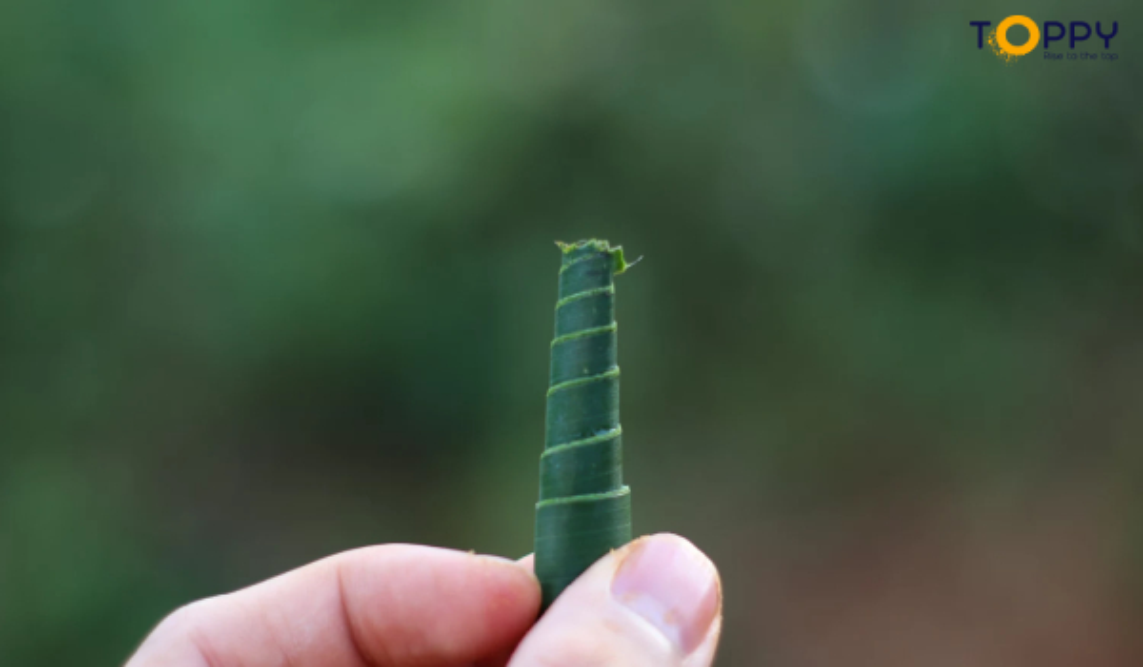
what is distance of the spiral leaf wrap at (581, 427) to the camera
0.194 meters or so.
